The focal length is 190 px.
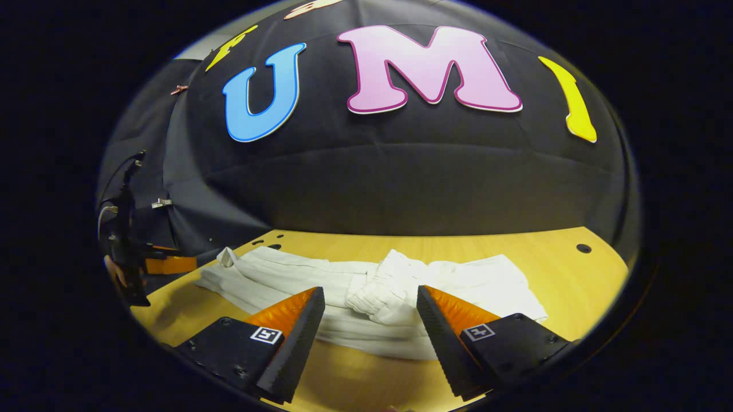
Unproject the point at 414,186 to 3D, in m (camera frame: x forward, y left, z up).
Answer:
(0.383, -0.102, 0.060)

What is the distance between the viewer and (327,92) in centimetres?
30.7

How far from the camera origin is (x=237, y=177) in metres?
0.51

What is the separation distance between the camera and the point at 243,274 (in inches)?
12.17

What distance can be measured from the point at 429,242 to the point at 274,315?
1.294 feet

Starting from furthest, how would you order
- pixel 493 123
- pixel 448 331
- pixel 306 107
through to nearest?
pixel 306 107
pixel 493 123
pixel 448 331

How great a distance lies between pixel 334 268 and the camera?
1.091ft

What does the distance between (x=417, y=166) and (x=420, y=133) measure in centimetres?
8.0

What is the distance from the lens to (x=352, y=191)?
0.43 m

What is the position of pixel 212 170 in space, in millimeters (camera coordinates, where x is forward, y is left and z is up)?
(526, 625, 182)

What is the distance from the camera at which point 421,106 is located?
285 mm

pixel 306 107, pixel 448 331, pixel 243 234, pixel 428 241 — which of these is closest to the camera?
pixel 448 331

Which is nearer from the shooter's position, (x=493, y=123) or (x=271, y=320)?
(x=271, y=320)

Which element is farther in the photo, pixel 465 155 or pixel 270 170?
pixel 270 170

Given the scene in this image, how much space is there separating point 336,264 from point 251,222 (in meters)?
0.47

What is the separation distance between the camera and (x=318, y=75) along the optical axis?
0.950 feet

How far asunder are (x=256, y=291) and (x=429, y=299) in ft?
1.01

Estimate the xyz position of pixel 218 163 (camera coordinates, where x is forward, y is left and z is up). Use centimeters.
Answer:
(49.7, 56.1, 20.2)

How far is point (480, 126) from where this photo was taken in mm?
271

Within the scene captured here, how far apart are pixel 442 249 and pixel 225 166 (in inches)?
29.20

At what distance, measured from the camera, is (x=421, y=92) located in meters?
0.27

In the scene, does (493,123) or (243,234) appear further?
(243,234)

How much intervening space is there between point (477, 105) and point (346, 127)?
10.78 inches
